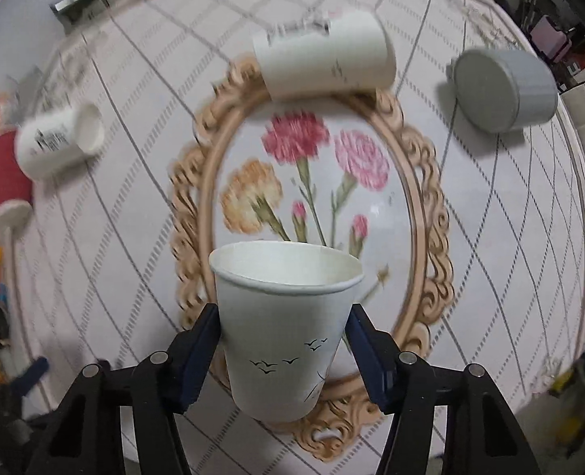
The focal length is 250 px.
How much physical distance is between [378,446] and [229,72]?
0.338 meters

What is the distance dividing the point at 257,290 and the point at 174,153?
0.140 m

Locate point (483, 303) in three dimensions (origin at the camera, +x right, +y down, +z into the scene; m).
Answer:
(0.153, 0.051, 0.149)

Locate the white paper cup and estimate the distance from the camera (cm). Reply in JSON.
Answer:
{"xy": [285, 330], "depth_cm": 8.6}

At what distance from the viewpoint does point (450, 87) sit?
0.530ft

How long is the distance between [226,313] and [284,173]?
10.1 centimetres

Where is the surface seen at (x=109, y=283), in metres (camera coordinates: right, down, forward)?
(-0.149, 0.037, 0.160)

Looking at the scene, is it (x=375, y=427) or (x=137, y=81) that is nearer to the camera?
(x=375, y=427)

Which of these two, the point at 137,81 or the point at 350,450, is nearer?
the point at 350,450

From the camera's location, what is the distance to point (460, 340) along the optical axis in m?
0.148

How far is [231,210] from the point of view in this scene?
160mm

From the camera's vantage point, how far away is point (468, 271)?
152 millimetres

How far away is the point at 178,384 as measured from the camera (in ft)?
0.200

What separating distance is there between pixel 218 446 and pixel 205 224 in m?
0.187

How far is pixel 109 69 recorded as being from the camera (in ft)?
0.576

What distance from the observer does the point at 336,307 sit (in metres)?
0.089

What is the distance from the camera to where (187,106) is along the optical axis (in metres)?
0.167

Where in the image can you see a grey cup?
(505, 89)
